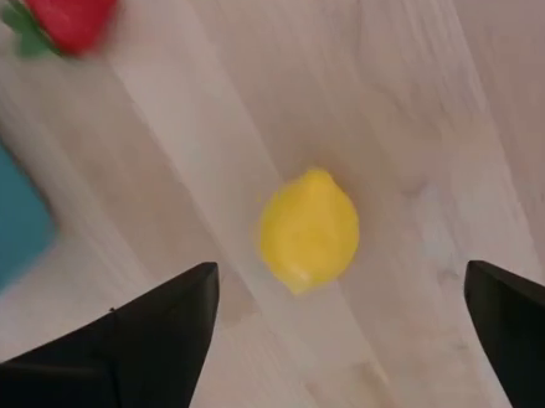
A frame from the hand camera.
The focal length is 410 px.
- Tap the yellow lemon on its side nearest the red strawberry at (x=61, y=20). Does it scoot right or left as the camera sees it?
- right
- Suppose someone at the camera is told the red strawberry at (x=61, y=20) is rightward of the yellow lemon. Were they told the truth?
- no
